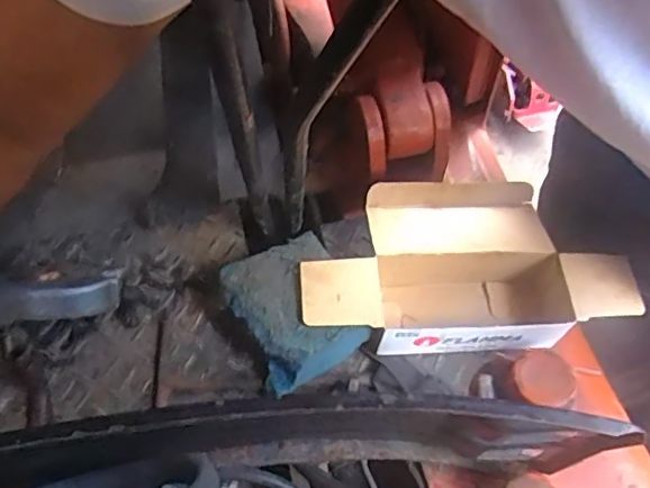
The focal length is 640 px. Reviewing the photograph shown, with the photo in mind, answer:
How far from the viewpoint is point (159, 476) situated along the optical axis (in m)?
0.56

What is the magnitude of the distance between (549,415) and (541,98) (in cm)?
145.6

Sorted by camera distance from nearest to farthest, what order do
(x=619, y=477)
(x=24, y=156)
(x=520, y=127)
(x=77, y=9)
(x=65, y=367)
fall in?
(x=77, y=9), (x=24, y=156), (x=619, y=477), (x=65, y=367), (x=520, y=127)

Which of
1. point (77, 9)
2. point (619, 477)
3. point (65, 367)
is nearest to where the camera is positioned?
point (77, 9)

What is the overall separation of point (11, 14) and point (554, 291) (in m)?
0.51

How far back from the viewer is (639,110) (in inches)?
12.17

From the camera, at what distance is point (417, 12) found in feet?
2.35

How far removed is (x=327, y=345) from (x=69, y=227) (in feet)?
1.09

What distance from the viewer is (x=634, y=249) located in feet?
1.95

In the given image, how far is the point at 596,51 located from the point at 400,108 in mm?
369

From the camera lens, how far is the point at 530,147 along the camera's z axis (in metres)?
1.69

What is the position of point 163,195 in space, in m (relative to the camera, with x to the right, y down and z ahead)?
(-0.168, -0.051, 0.663)

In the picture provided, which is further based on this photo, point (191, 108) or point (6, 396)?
point (191, 108)

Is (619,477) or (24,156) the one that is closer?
(24,156)

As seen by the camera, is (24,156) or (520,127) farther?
(520,127)

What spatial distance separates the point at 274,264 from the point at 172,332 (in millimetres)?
131

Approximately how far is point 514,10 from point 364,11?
0.07 m

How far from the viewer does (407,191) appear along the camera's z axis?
636 mm

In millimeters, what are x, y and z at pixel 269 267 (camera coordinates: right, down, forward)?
(-52, 21, 591)

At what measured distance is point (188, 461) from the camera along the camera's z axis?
56.9 cm

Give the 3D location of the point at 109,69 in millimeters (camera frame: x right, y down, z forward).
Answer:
(-115, -94, 340)

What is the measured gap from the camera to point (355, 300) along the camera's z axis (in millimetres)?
566

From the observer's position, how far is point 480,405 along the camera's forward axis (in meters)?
0.36
